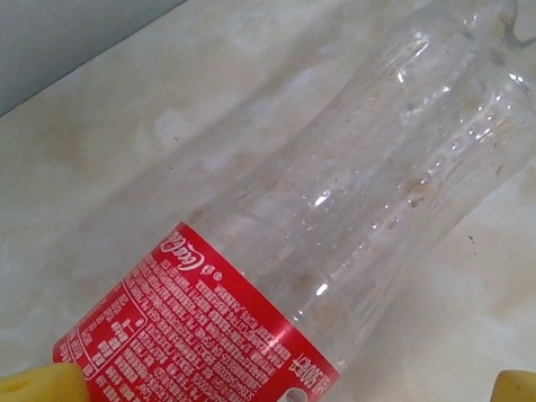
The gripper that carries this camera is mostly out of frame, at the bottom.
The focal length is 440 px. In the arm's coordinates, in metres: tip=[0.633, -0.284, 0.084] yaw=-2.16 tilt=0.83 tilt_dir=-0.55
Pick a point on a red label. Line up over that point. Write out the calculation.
Red label: pixel (202, 376)
Where the gripper would land: (290, 390)
Offset right in the image ≈ -0.018 m
Offset up in the image ≈ 0.002 m
Image right, in the arm's axes = (cos(yaw), sin(yaw)) = (cos(-2.16), sin(-2.16)) = (-0.556, -0.831)
Image up, in the arm's axes = (-sin(yaw), cos(yaw)) = (0.831, -0.556)
Move = offset right × image right + offset up × image up = -0.018 × (-0.556, -0.831) + 0.002 × (0.831, -0.556) = (0.012, 0.014) m
New position = tip + move = (0.633, -0.284) + (0.012, 0.014) = (0.645, -0.270) m
Distance to move = √(0.012² + 0.014²) = 0.018 m
Lined up before the move (within 0.02 m)? 0.018 < 0.02, so yes
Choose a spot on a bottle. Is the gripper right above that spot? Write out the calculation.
Bottle: pixel (215, 346)
Where the gripper would land: (290, 390)
Offset right in the image ≈ -0.016 m
Offset up in the image ≈ 0.009 m
Image right, in the arm's axes = (cos(yaw), sin(yaw)) = (cos(-2.16), sin(-2.16)) = (-0.556, -0.831)
Image up, in the arm's axes = (-sin(yaw), cos(yaw)) = (0.831, -0.556)
Move = offset right × image right + offset up × image up = -0.016 × (-0.556, -0.831) + 0.009 × (0.831, -0.556) = (0.016, 0.008) m
New position = tip + move = (0.633, -0.284) + (0.016, 0.008) = (0.649, -0.276) m
Distance to move = √(0.016² + 0.008²) = 0.018 m
Lined up (within 0.02 m)? 0.018 < 0.02, so yes
